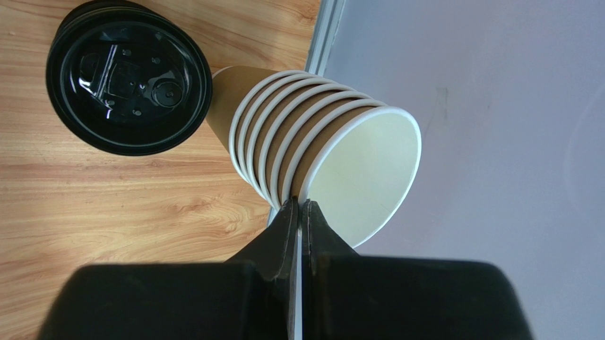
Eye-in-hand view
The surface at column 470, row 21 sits 0.264 meters from the camera.
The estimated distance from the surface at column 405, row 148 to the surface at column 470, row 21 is 0.169 meters.
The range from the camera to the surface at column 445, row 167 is 0.289 meters.
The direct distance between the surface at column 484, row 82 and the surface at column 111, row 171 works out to 0.336 meters.
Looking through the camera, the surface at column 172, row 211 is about 0.328 meters away.
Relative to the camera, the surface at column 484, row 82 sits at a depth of 0.258 meters.
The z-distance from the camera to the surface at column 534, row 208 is 0.236 meters.
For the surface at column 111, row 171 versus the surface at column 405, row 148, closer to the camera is the surface at column 405, row 148.
